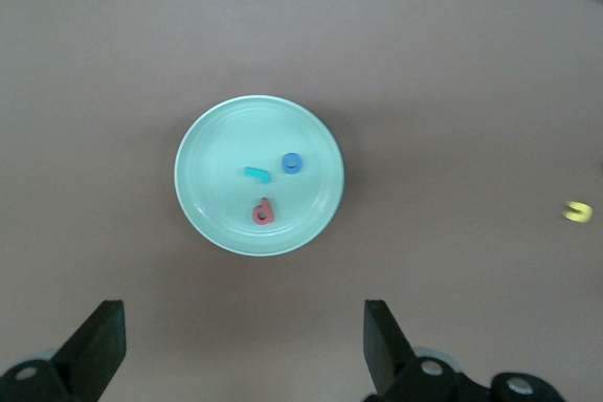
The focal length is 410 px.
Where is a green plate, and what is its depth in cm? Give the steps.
Pixel: (250, 132)
Opposite edges: (175, 175), (342, 175)
Apparent size = 342 - 175 = 167 px
Actual size ~ 19.7 cm
Depth = focal length * actual size / apparent size = 410 * 19.7 / 167 = 48.4 cm
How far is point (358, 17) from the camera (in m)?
0.460
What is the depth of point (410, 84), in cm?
47.7
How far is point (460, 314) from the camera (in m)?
0.548
